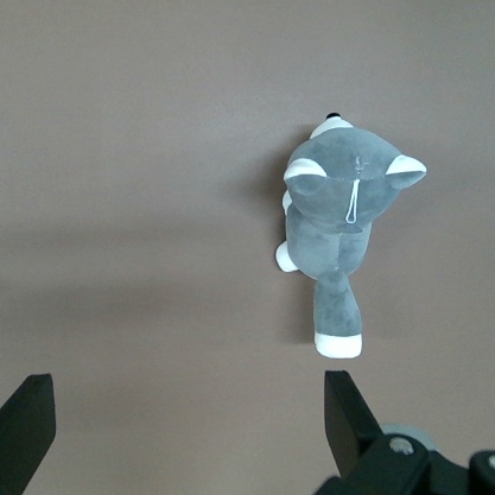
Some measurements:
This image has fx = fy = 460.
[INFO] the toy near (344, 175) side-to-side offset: 13.5 cm to the right
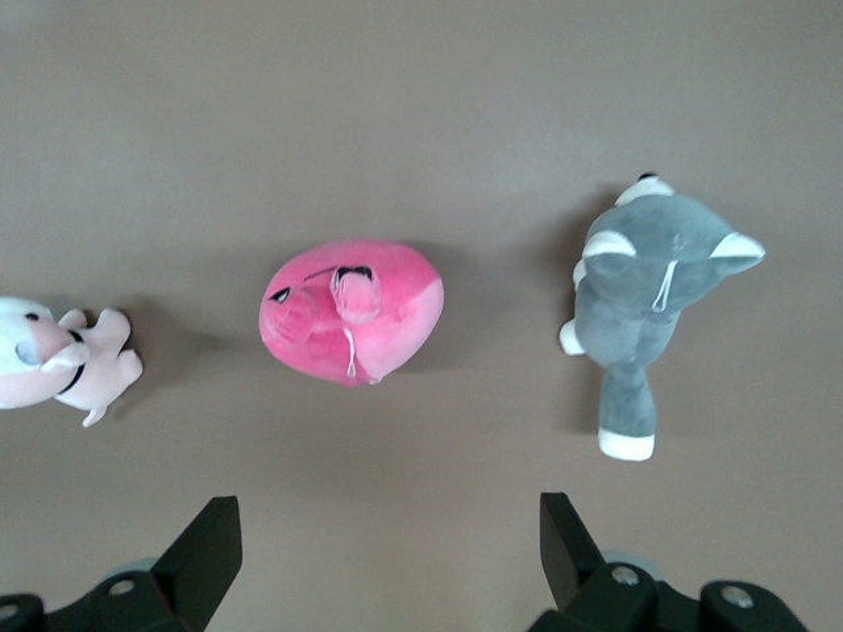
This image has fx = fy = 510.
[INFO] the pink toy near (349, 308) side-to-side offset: 4.6 cm to the left
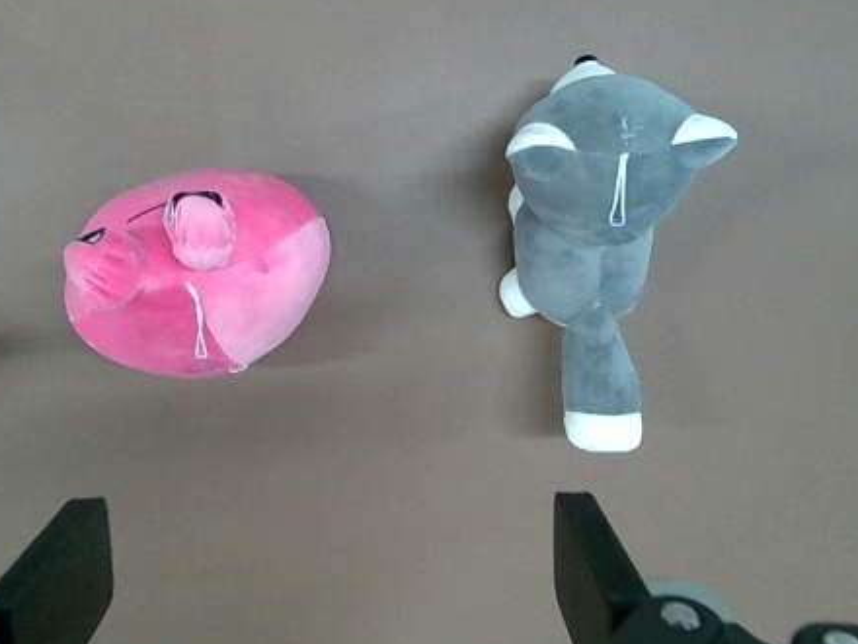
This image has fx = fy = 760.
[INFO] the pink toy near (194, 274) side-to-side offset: 10.2 cm to the left
